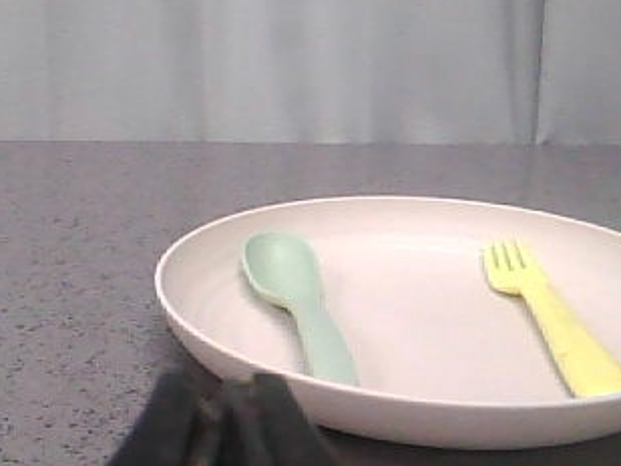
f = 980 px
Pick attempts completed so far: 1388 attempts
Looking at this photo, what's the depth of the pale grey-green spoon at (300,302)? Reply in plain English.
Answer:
Maybe 41.2cm.
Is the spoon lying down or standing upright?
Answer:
The spoon is lying down.
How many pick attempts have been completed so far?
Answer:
So far, 1388 attempts have been completed.
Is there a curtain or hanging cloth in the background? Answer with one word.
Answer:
Yes
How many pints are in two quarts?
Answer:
There are four pints in two quarts.
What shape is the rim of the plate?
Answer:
Round, with a raised edge
